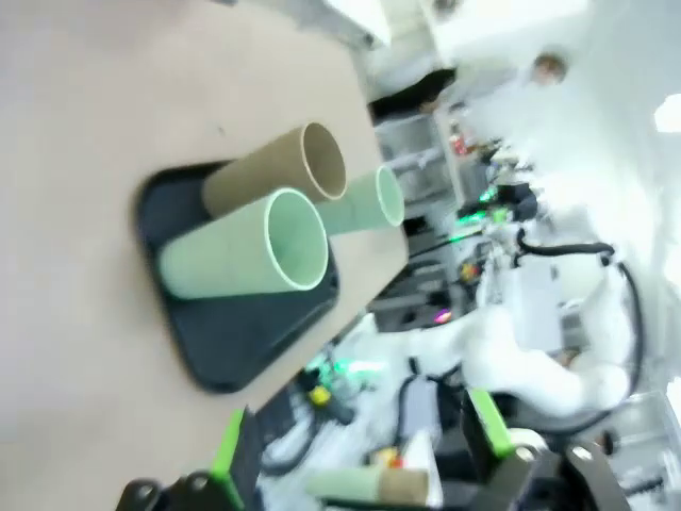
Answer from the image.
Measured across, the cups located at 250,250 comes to 7.3 cm.
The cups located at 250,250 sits 29.3 cm from the camera.
